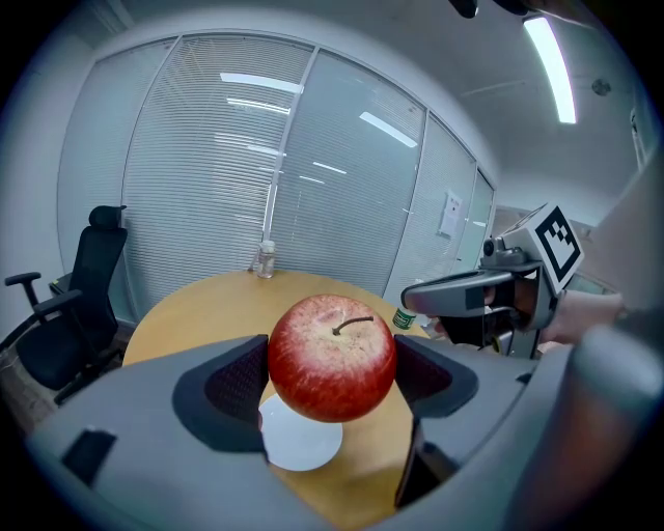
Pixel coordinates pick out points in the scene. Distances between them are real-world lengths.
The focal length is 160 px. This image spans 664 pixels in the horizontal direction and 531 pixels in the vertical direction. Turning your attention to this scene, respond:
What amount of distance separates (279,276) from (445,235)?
1768 mm

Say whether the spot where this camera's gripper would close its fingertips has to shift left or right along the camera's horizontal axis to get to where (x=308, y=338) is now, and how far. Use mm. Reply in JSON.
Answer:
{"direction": "left", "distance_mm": 18}

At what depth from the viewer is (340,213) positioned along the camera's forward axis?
1.03 metres

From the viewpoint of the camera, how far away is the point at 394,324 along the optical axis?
1.528 feet

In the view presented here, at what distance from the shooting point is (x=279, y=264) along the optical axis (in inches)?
39.03

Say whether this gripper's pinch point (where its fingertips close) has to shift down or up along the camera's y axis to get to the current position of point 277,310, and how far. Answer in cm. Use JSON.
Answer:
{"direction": "down", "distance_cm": 10.5}

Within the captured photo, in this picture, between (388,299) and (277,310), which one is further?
(388,299)

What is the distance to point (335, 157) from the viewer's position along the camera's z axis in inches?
35.26

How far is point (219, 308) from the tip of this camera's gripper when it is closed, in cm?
49.5

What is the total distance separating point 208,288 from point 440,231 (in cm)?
196.3

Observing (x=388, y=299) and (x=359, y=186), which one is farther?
(x=388, y=299)

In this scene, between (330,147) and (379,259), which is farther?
(379,259)

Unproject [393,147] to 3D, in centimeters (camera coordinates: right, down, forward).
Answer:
(47.8, -90.9, 100.3)

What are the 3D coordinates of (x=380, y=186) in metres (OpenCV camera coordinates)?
(0.358, -0.585, 1.065)

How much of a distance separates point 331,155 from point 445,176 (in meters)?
1.26

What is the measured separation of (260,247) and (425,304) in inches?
28.21

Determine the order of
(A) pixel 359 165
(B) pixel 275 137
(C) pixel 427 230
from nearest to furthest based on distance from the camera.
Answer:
(B) pixel 275 137 < (A) pixel 359 165 < (C) pixel 427 230

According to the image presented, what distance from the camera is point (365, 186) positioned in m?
1.03

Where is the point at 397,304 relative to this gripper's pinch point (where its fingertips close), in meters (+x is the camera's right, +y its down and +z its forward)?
(0.686, 0.366, 1.443)

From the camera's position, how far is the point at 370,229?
1.15 metres

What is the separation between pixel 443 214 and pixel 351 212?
112.8cm

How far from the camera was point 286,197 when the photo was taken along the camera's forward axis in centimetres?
87.9

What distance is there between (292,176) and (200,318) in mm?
853

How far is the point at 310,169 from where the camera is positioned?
872 millimetres

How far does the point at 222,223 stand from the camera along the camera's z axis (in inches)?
31.27

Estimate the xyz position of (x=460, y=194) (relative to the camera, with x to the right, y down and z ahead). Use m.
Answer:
(1.511, -0.831, 1.452)

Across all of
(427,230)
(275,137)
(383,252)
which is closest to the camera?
(275,137)
